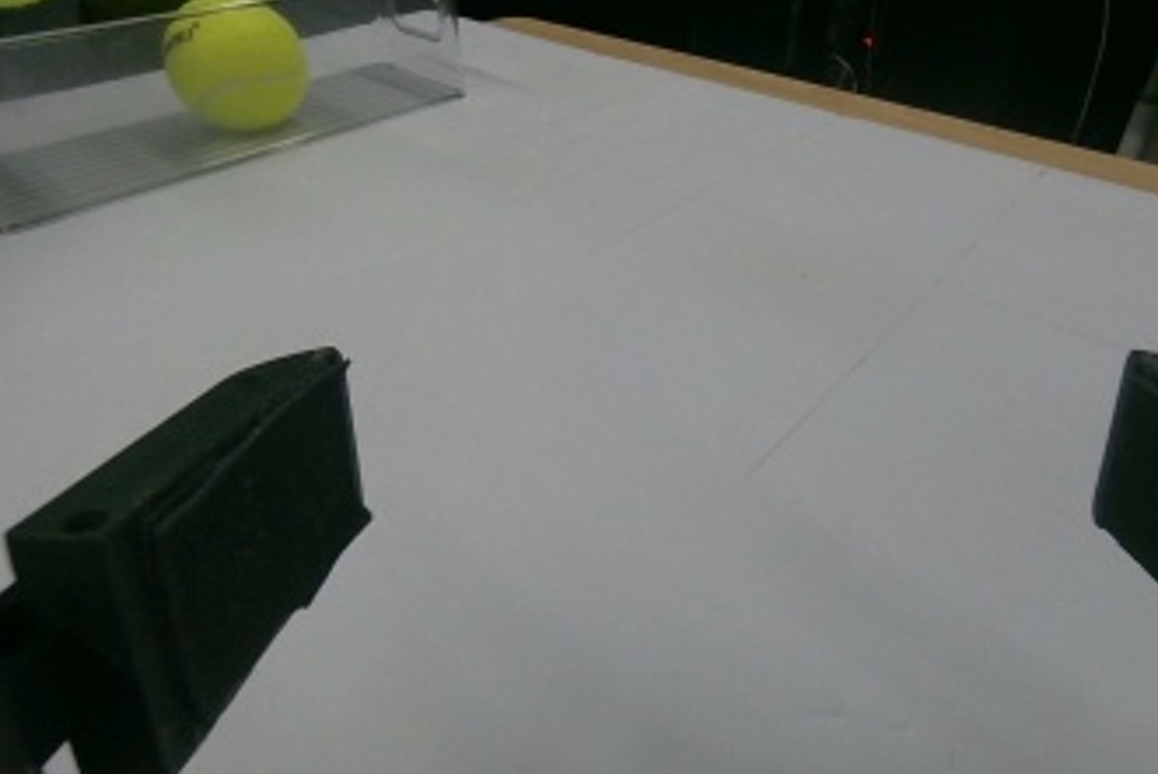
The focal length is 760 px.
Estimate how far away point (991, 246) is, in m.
0.321
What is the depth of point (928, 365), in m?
0.254
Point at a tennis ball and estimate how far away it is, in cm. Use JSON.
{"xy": [229, 47], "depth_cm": 35.2}
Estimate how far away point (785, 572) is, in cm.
18.5
